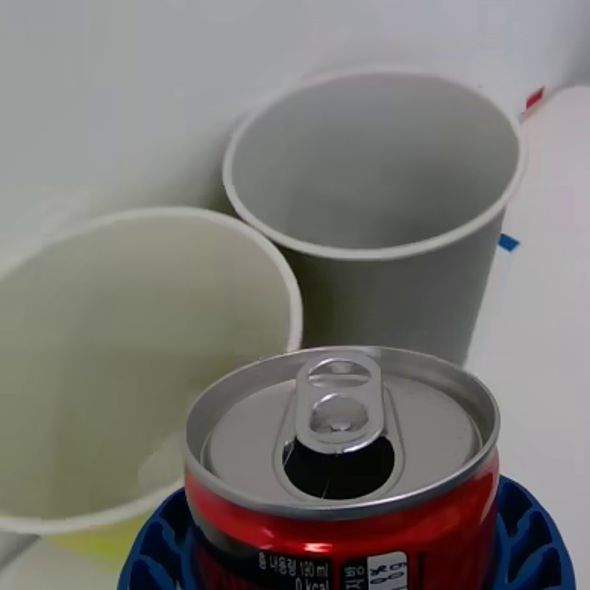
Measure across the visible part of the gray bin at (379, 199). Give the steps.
Physical size ≈ 18.4 cm
Opposite edges: (225, 191), (500, 227)
Size in the image = √((500 - 225)² + (227 - 191)²) = 277 px
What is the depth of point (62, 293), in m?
0.39
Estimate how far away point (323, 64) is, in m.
0.48
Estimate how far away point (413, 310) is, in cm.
41.7
